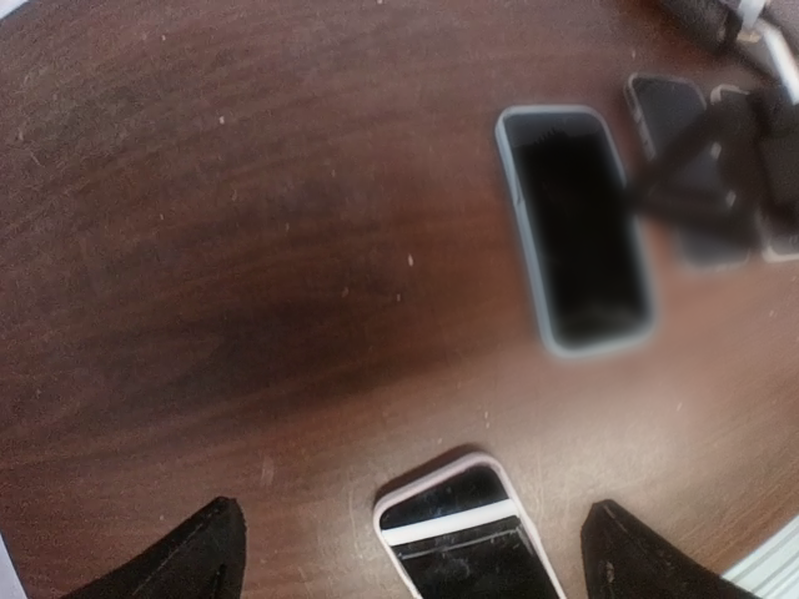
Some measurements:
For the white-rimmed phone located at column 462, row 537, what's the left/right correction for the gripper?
right by 2.6cm

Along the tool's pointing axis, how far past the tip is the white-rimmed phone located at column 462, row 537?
about 7.2cm

